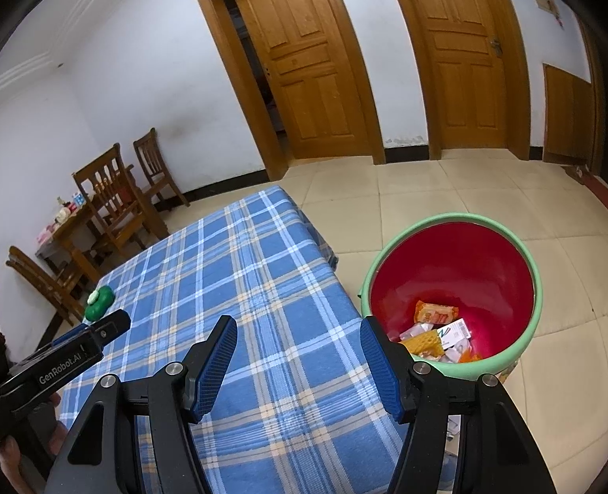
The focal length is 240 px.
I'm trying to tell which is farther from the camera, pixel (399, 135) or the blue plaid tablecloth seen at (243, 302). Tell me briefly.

It's pixel (399, 135).

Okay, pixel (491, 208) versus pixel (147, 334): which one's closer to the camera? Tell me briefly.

Pixel (147, 334) is nearer.

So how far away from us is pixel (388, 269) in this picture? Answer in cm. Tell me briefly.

About 34.7 cm.

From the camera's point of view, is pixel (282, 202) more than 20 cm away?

Yep

